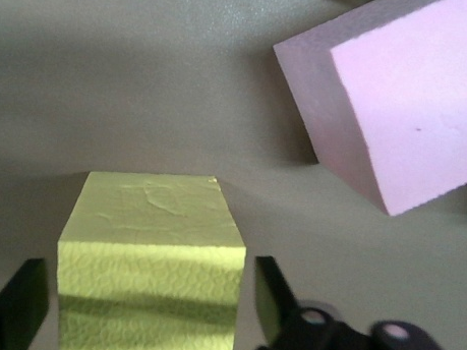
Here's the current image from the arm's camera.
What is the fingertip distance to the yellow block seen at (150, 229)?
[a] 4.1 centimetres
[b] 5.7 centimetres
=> a
